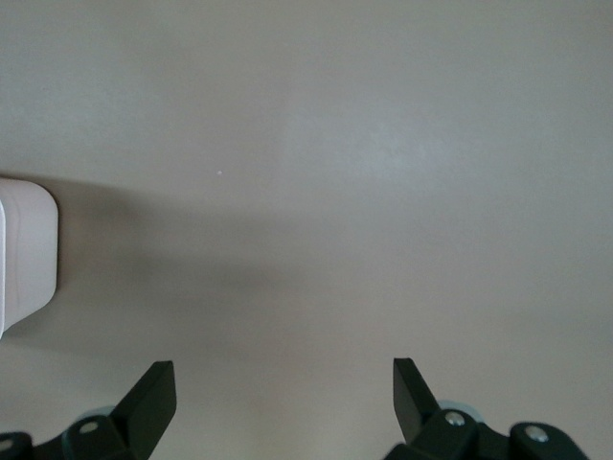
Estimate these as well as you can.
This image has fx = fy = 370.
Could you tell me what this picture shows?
Two black gripper fingers reach in from the bottom edge over a mostly bare greyish surface, with a pale, rounded-corner object partly visible at the left edge casting a shadow.
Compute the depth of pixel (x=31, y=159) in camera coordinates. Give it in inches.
Depth: 21.5 inches.
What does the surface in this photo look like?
It is a plain, smooth, greyish-beige surface with a soft sheen.
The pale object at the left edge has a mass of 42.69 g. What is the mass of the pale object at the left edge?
Its mass is 42.69 g.
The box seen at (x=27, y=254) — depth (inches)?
The camera is 18.7 inches from the box seen at (x=27, y=254).
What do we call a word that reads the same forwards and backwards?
It is called a palindrome.
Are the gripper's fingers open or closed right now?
The gripper is open, with a wide gap between its two fingers.
